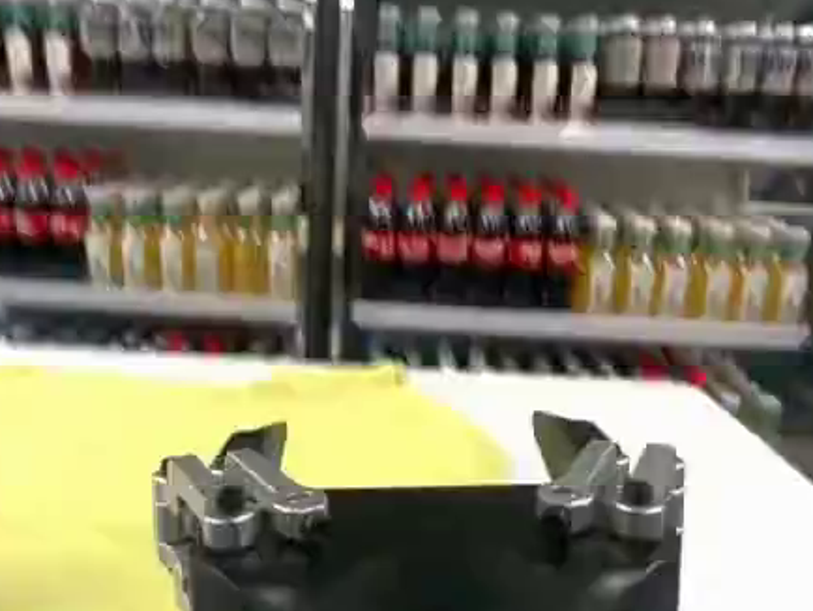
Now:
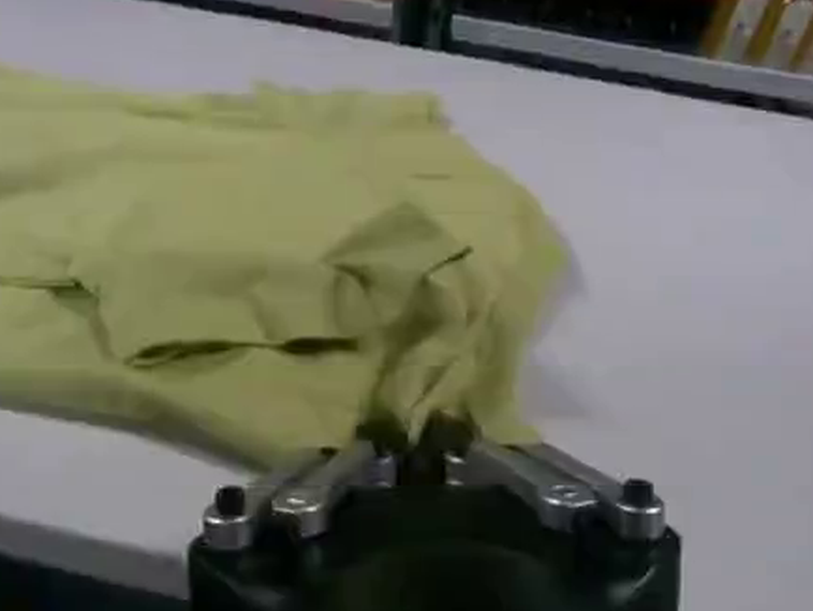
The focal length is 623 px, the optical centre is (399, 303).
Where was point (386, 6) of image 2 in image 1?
[290, 304]
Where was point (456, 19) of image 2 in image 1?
[356, 307]
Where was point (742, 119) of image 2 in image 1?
[611, 394]
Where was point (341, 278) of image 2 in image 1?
out of view
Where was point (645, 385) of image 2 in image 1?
out of view
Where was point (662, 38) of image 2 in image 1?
[538, 304]
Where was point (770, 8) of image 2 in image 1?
[620, 273]
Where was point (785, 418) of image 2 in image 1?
out of view
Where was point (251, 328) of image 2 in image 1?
out of view
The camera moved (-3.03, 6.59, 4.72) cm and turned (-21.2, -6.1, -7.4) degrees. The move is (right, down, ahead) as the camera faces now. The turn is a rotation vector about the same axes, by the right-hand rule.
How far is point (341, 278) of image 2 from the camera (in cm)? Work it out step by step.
In image 1: out of view, so can't triangulate
Depth ≈ 26.7 cm
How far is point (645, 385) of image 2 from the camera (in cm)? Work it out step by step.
In image 1: out of view, so can't triangulate
Depth ≈ 27.8 cm
